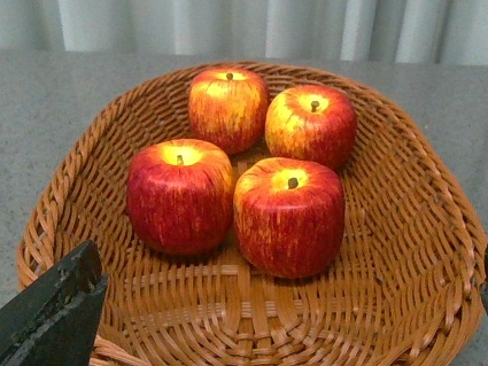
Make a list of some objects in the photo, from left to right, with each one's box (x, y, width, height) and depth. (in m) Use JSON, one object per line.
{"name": "red apple", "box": [126, 139, 108, 116], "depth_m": 0.253}
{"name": "red apple", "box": [188, 68, 81, 86], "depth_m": 0.355}
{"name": "red apple", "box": [234, 158, 110, 121], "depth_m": 0.245}
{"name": "red apple", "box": [265, 85, 92, 85], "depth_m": 0.328}

